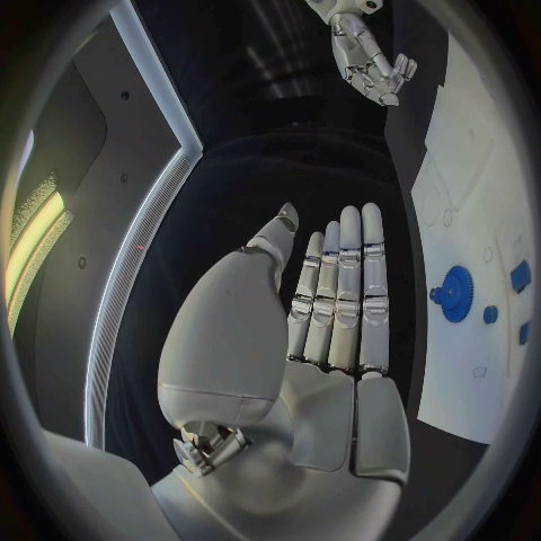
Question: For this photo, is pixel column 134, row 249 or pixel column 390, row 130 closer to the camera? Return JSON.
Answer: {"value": "pixel column 390, row 130"}

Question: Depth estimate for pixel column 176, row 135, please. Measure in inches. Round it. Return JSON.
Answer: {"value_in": 61}

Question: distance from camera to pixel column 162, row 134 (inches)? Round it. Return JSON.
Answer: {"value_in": 54}

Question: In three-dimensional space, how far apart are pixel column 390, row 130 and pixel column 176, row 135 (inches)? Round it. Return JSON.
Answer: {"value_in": 94}

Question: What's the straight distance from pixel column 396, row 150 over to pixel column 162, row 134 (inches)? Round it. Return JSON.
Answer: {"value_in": 93}

